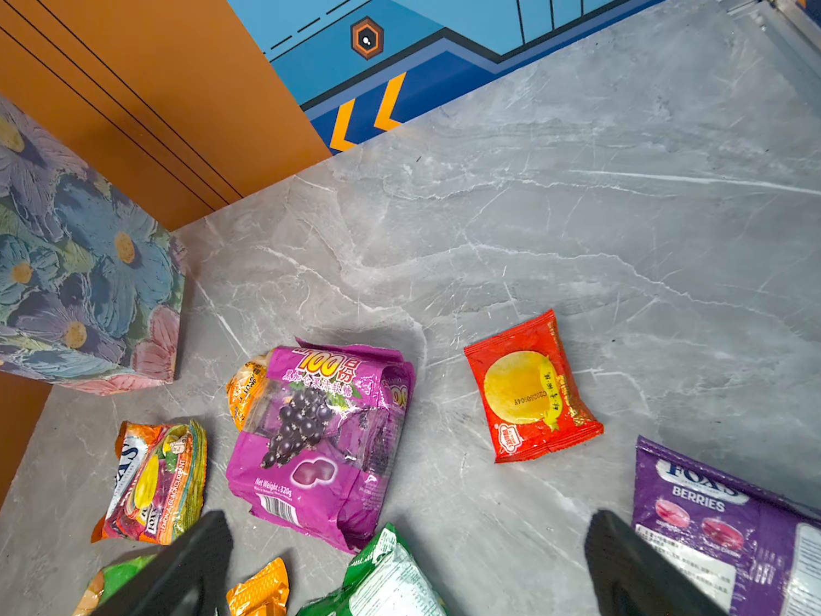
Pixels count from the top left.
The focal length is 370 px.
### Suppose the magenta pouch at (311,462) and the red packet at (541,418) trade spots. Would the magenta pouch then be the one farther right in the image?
yes

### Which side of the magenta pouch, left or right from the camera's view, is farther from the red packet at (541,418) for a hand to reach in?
left

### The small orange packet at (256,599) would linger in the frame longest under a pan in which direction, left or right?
left

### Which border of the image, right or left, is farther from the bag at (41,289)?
right

